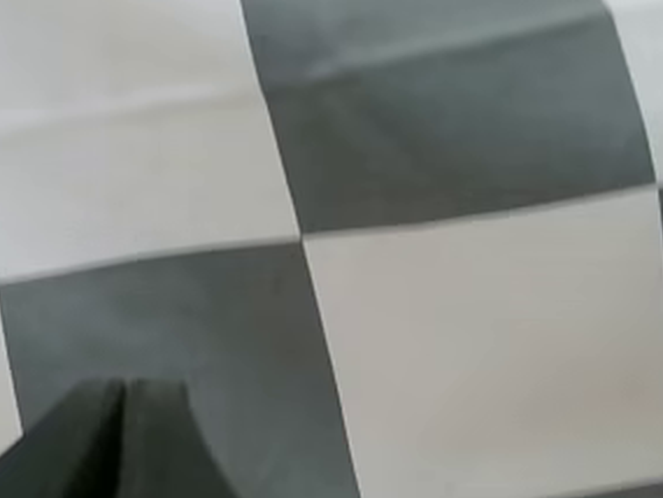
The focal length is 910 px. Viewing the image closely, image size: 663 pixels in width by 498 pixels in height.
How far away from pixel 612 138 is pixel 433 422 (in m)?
0.160

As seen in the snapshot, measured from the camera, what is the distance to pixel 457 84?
40.3 cm

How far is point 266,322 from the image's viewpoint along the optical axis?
442 mm

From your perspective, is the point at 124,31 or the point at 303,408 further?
the point at 303,408

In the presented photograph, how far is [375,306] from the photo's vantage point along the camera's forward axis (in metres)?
0.438

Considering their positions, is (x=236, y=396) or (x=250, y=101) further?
(x=236, y=396)

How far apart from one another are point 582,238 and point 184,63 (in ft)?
0.641

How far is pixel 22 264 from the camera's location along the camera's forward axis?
42.7 centimetres

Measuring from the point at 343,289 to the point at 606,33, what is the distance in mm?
164

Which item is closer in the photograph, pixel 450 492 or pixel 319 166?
pixel 319 166

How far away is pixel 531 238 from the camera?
0.417 m

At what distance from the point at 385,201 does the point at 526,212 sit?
0.204 feet

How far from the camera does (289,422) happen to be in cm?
45.3

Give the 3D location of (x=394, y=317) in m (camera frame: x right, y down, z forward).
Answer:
(0.029, 0.032, 0.439)

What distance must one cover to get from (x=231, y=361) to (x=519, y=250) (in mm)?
146

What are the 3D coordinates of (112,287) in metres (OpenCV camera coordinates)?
(-0.106, 0.018, 0.432)

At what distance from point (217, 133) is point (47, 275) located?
0.108 metres

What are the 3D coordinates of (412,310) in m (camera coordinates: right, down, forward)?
(0.037, 0.028, 0.437)

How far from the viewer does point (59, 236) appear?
427mm

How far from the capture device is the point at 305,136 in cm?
41.3

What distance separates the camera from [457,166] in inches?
16.10
